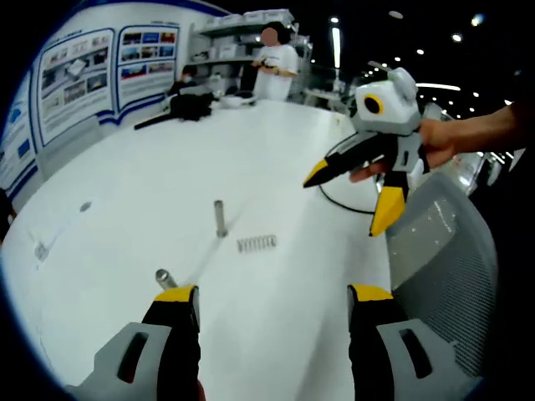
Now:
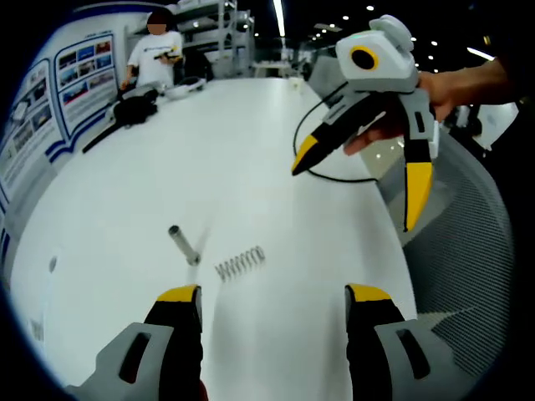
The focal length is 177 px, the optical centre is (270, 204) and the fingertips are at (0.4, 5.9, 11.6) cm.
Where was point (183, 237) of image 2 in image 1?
[222, 211]
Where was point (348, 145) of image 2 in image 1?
[354, 174]
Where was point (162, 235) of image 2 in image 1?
[200, 211]
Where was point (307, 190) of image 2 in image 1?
[318, 207]
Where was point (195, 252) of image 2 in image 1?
[224, 228]
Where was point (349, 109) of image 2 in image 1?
[357, 144]
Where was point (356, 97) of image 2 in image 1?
[365, 135]
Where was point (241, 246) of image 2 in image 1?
[261, 232]
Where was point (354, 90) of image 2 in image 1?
[365, 129]
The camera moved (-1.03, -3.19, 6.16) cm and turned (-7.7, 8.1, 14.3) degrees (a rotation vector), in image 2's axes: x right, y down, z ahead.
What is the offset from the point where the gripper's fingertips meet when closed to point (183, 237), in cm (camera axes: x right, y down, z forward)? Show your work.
Same point in image 1: (222, 211)
Lens distortion: too large to triangulate
Depth by eye ≈ 14.4 cm
Right of the camera ≈ -7.8 cm
Down from the camera ≈ 3.0 cm
From the fingertips = (right, down, depth) − fingertips = (-7.8, 3.0, 14.4) − (0.4, 5.9, 11.6) = (-8.2, -2.9, 2.8) cm
Is that point where the fingertips would close? no
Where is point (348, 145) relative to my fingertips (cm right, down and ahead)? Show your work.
Same point in image 1: (354, 174)
Lens distortion: too large to triangulate
Depth by eye ≈ 19.0 cm
Right of the camera ≈ 9.3 cm
Down from the camera ≈ -7.0 cm
From the fingertips = (right, down, depth) − fingertips = (9.3, -7.0, 19.0) − (0.4, 5.9, 11.6) = (8.9, -12.9, 7.4) cm
Is that point where the fingertips would close? no
